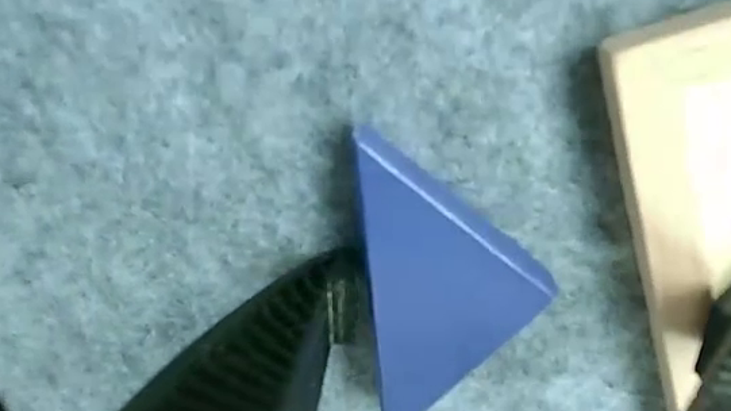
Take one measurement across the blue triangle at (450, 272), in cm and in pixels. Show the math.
Real size ≈ 3.1 cm
Endpoints: (369, 282), (540, 263)
Size in pixels = √((540 - 369)² + (282 - 263)²) = 172 px
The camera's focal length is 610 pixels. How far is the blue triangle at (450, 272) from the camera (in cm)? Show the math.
Depth = focal length · real size / size in pixels = 610 · 3.1 / 172 = 11.0 cm
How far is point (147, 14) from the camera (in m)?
0.098
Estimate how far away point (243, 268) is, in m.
0.116
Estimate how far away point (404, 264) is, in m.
0.105
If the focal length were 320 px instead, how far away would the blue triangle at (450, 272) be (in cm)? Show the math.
Depth = focal length · real size / size in pixels = 320 · 3.1 / 172 = 5.8 cm
